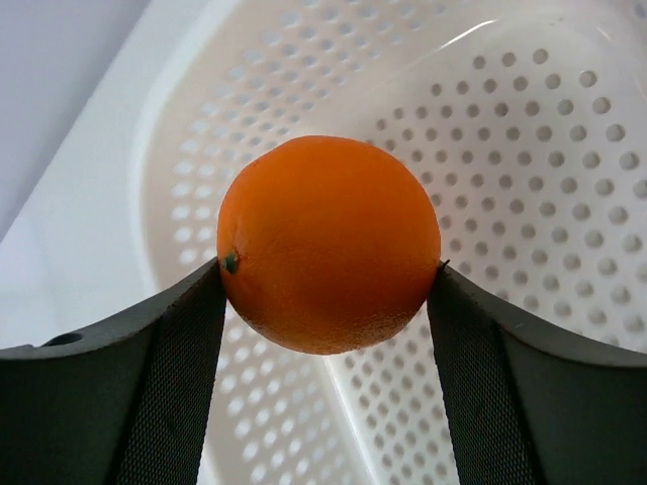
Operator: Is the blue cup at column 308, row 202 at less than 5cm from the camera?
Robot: I don't see a blue cup.
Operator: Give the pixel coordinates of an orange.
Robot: column 329, row 243
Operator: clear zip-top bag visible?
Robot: no
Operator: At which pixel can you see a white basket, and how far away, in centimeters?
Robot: column 566, row 151, 17.6cm
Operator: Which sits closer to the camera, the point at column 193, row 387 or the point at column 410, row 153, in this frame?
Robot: the point at column 193, row 387
